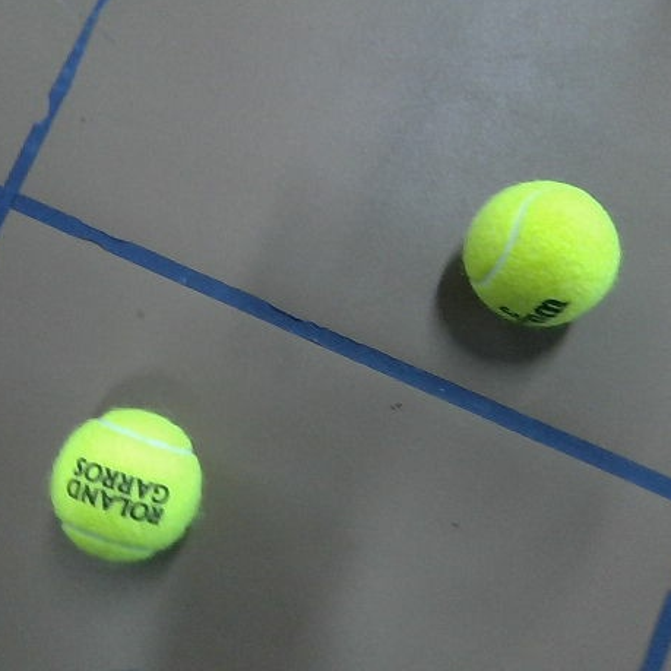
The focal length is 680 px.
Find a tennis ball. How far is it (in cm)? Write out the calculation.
Location: (543, 243)
Edges: (488, 306), (594, 200)
Size in pixels = √((594 - 488)² + (306 - 200)²) = 150 px
Real size ≈ 6.5 cm
Distance = focal length · real size / size in pixels = 680 · 6.5 / 150 = 29.5 cm
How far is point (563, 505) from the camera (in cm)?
33.8
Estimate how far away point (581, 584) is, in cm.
33.3
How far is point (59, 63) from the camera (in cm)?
38.8
